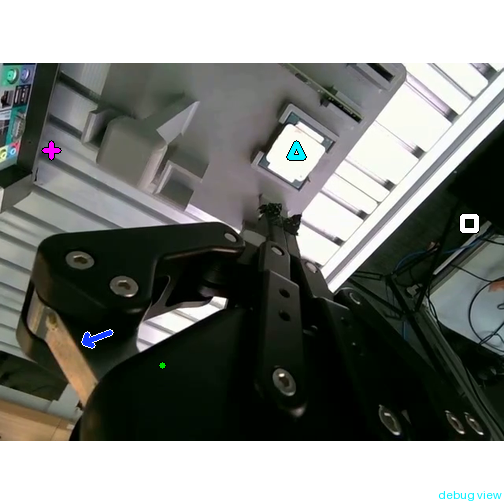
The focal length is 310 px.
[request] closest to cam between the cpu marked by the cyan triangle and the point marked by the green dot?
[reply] the point marked by the green dot
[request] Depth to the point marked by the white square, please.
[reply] 47.7 inches
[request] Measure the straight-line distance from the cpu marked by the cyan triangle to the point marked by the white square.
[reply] 48.7 inches
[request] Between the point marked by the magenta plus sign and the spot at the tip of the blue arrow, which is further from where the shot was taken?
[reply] the point marked by the magenta plus sign
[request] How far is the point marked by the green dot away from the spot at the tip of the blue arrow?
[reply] 0.8 inches
